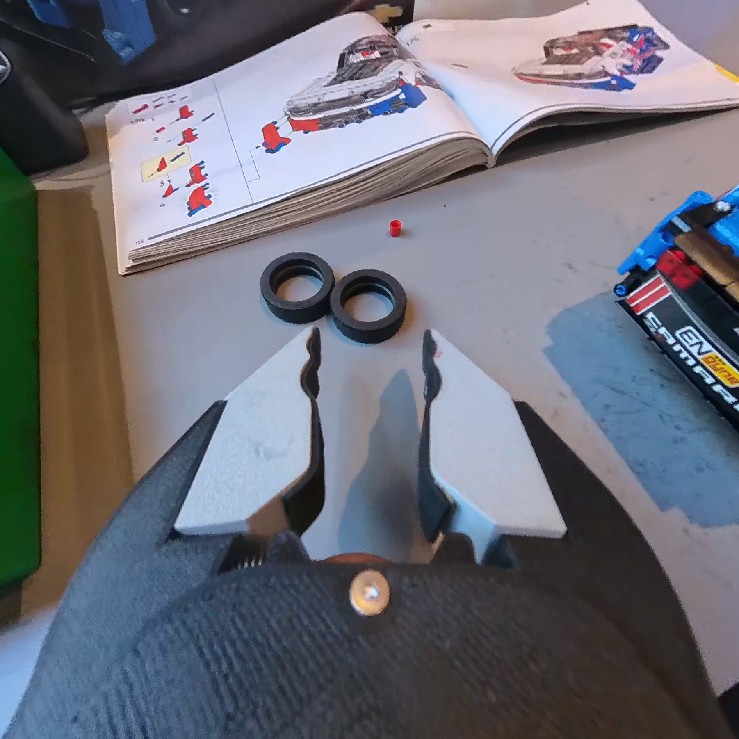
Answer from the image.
Relative to the camera, the open instruction booklet at (363, 117) sits at a depth of 23.0cm.
The point at (4, 224) and the green box at (5, 352) differ in depth, and the closer of them is the green box at (5, 352).
In camera coordinates, the point at (701, 252) has a depth of 11.8cm.
From the viewpoint of this photo, the point at (71, 108) is 28.1cm away.
The point at (612, 144) is at a depth of 25.2cm.
The distance of the point at (652, 211) from the point at (701, 252) is about 14.3cm.
